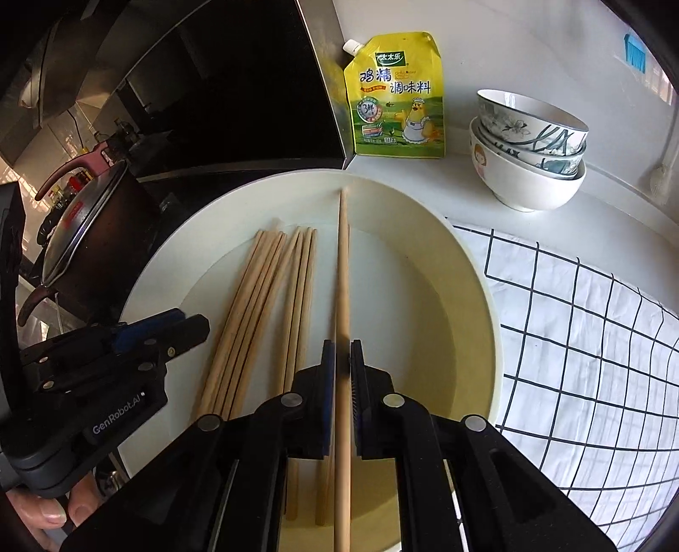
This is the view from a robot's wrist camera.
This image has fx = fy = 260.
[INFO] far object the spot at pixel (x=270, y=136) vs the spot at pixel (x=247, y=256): the spot at pixel (x=270, y=136)
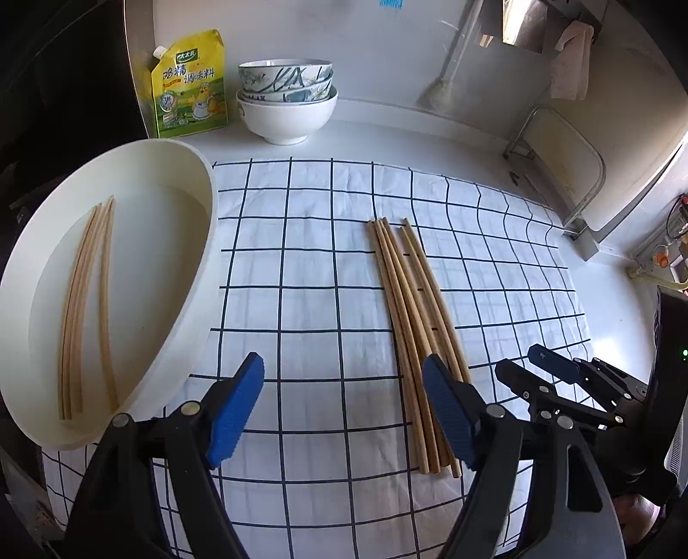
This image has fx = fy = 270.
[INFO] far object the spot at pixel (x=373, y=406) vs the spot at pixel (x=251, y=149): the spot at pixel (x=251, y=149)
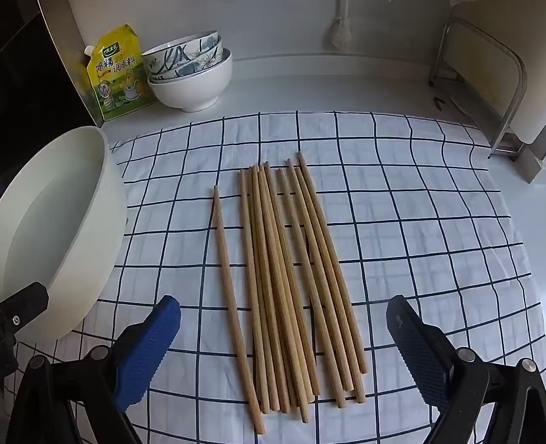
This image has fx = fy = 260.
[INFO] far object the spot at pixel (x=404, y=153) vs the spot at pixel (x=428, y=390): the spot at pixel (x=404, y=153)
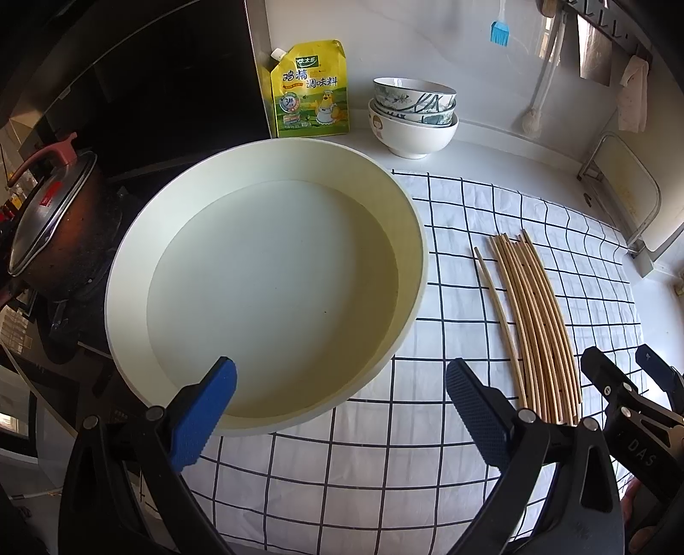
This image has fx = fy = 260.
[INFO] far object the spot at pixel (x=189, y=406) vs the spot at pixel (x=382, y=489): the spot at pixel (x=382, y=489)
